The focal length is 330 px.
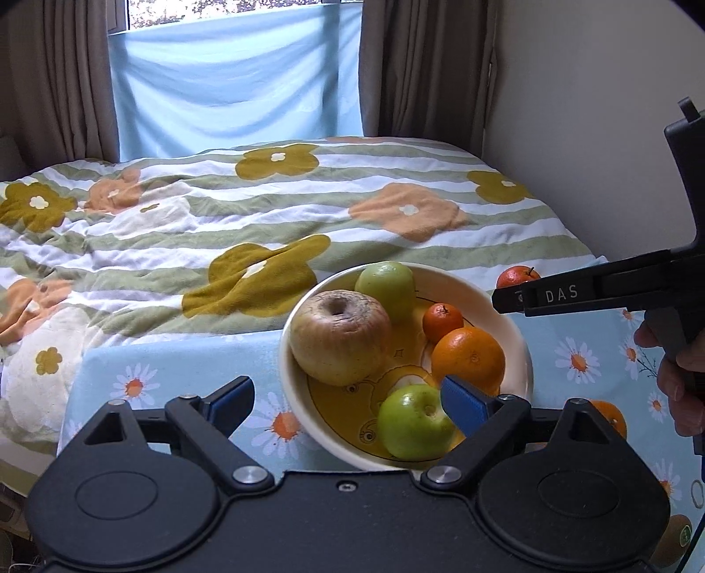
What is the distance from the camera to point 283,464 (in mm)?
215

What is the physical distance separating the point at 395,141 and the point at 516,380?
1.13m

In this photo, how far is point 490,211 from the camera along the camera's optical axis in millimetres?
809

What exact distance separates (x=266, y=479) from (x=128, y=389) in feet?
0.85

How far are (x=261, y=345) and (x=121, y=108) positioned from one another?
1.52m

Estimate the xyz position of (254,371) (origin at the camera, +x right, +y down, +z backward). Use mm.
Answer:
(-79, 55, -268)

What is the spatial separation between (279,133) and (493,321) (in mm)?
1383

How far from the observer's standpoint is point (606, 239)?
76.4 centimetres

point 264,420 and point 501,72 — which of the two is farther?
point 501,72

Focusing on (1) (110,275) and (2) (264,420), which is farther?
(1) (110,275)

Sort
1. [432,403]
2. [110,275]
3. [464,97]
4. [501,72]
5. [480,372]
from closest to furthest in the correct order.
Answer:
[432,403], [480,372], [110,275], [501,72], [464,97]

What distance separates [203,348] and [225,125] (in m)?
1.33

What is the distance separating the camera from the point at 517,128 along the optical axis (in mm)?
1029

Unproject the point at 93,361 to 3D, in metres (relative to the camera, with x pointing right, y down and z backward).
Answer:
(-0.257, 0.056, -0.255)

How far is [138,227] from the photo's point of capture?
742 mm

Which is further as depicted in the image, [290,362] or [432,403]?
[290,362]

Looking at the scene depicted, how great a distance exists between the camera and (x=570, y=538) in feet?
0.12

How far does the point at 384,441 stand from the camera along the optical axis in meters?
0.20

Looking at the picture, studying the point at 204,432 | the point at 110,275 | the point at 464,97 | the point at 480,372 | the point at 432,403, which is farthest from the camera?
the point at 464,97

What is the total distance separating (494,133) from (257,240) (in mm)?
1131

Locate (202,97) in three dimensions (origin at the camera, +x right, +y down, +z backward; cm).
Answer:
(-63.2, -91.1, -112.0)

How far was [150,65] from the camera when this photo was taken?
932 mm

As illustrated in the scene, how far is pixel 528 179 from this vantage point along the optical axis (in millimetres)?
1057
